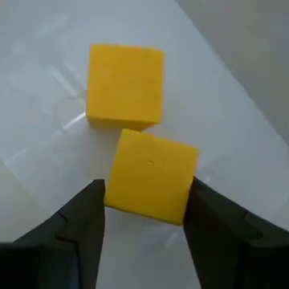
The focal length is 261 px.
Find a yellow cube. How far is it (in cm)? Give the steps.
Pixel: (151, 174)
Edge pixels: (112, 166), (190, 187)
Size in pixels = sqrt((190 - 112)**2 + (187 - 166)**2) = 81 px
Actual size ~ 2.9 cm
Depth = focal length * actual size / size in pixels = 261 * 2.9 / 81 = 9.3 cm
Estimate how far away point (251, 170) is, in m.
0.14
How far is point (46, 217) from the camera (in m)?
0.13
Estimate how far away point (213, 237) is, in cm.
7.3
